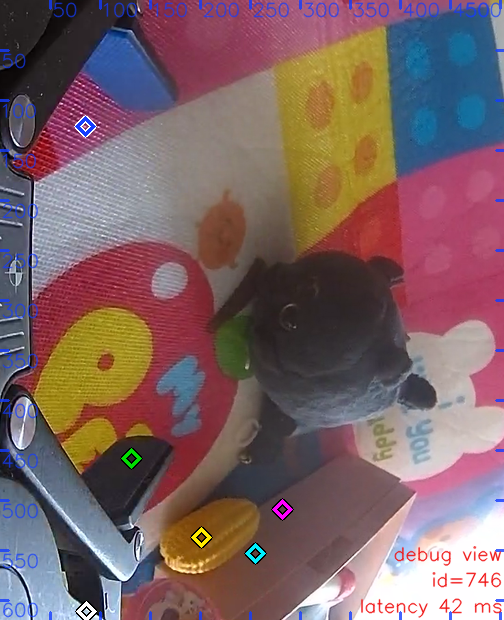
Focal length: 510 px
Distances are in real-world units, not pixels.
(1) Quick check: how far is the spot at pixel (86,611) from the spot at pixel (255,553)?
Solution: Around 215mm, point to point.
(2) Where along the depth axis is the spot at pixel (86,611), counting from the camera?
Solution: It's roughly 75mm from the lens.
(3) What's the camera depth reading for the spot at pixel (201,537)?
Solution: The camera is 239mm from the spot at pixel (201,537).
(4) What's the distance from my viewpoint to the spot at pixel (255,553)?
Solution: 269mm from the camera.
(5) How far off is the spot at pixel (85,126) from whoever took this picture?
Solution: Roughly 139mm from the viewpoint.
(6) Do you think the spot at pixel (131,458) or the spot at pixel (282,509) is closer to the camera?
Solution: That's the spot at pixel (131,458).
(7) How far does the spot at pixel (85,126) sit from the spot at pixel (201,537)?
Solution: ~196mm
